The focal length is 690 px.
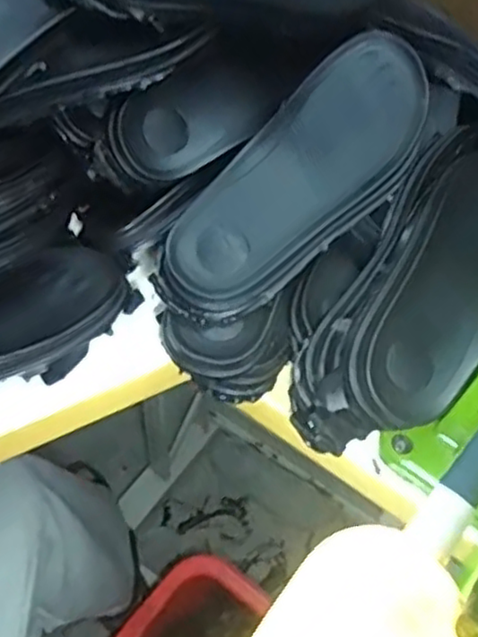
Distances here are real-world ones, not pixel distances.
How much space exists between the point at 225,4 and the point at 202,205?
0.442 ft

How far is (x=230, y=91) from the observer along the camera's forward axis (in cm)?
47.8

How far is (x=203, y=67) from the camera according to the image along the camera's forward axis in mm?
462

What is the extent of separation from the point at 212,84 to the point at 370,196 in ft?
0.44

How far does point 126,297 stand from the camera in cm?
47.6

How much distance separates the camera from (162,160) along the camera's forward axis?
0.48m

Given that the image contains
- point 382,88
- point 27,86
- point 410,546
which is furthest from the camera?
point 382,88

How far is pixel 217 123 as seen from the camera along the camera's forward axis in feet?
1.59

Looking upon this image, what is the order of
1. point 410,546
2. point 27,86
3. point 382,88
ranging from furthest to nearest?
point 382,88
point 27,86
point 410,546

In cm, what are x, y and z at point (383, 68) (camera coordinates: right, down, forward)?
(10.3, -17.9, 48.4)

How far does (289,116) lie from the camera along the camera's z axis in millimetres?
470

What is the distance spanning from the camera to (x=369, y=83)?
0.48 metres

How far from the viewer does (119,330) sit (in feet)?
1.57

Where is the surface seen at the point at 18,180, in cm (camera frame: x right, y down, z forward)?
(-14.4, -9.1, 45.4)

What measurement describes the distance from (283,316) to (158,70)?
7.17 inches

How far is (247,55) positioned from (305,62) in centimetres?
4.6

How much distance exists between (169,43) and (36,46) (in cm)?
8.3

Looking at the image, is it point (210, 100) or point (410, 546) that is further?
point (210, 100)

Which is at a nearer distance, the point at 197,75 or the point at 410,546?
the point at 410,546

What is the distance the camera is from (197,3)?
443 mm

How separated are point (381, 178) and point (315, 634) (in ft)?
1.25

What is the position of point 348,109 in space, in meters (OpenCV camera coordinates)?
(0.076, -0.146, 0.474)
